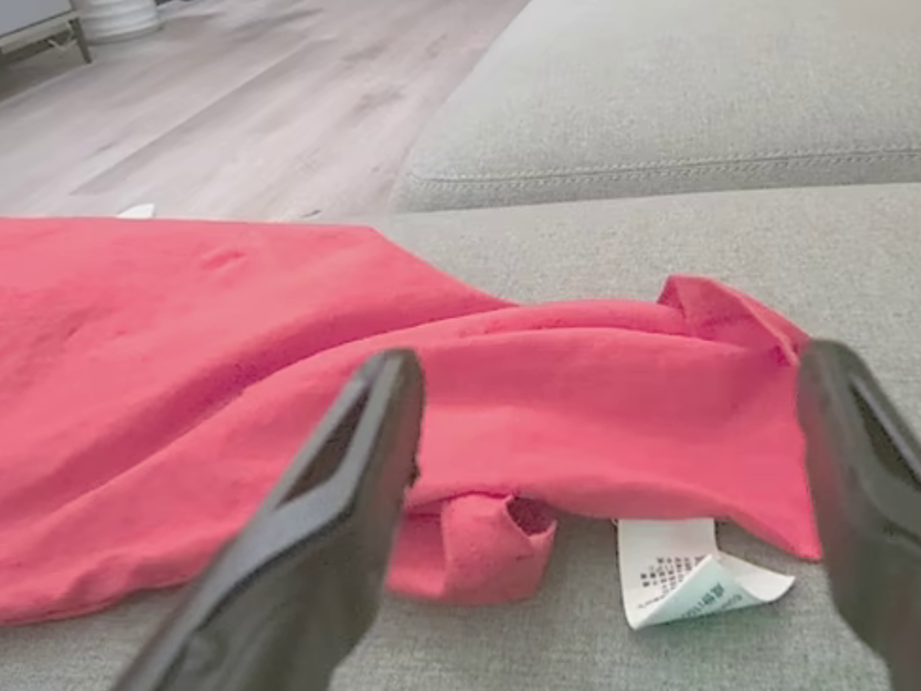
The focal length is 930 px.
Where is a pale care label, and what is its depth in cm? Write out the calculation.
Pixel: (682, 580)
Endpoints: (620, 575), (765, 569)
Span in pixels = sqrt((765 - 620)^2 + (575 - 569)^2) = 145 px
Real span ≈ 3.6 cm
Depth = focal length * real span / span in pixels = 930 * 3.6 / 145 = 23.1 cm
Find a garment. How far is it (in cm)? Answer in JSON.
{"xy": [46, 392], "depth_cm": 31.2}
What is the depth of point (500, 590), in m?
0.216
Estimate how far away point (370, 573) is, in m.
0.085
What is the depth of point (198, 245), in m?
0.369
